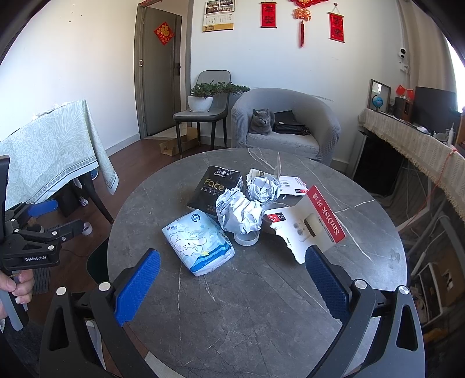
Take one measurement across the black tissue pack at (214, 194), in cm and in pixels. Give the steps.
Real span ≈ 6.9 cm
Edges: (204, 212), (229, 169)
Apparent span = sqrt((229 - 204)^2 + (212 - 169)^2) = 50 px
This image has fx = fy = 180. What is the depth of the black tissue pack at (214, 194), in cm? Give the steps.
Distance = focal length * real span / apparent span = 180 * 6.9 / 50 = 24.8 cm
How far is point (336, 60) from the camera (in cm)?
101.1
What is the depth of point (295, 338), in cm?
11.5
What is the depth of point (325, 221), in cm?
18.9
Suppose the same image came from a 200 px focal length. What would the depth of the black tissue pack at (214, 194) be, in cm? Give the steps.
Distance = focal length * real span / apparent span = 200 * 6.9 / 50 = 27.6 cm
